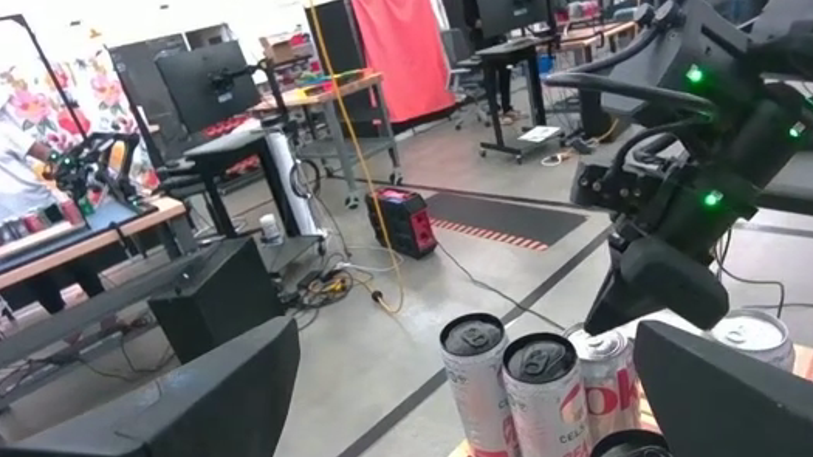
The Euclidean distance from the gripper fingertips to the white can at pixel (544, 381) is 0.26 meters.
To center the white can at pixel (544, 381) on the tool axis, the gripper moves 0.07 meters to the right and 0.15 meters down.
